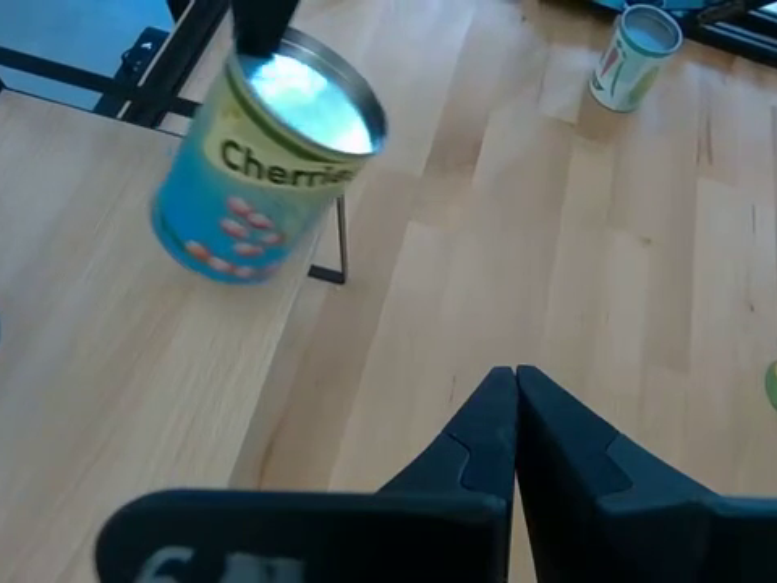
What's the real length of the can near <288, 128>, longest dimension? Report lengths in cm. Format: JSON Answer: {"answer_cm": 12}
